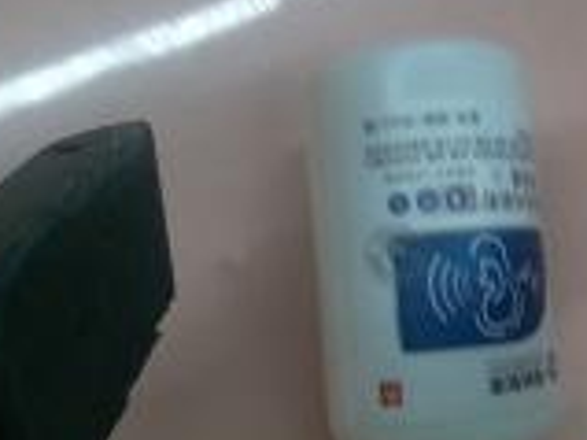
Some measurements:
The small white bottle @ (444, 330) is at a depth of 9 cm.
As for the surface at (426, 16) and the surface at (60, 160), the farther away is the surface at (426, 16).
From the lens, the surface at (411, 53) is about 10 cm away.
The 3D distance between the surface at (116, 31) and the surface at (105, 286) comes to 6 cm.
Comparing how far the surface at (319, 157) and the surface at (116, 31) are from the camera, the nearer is the surface at (319, 157).
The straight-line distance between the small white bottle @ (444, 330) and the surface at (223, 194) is 5 cm.
